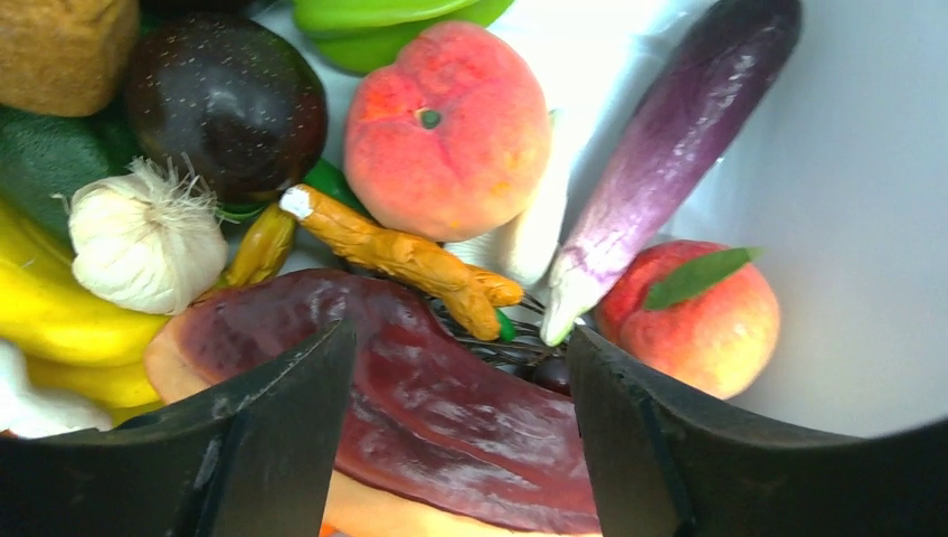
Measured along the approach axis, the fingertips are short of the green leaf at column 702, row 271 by 4.1 cm.
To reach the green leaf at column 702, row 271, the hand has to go right.
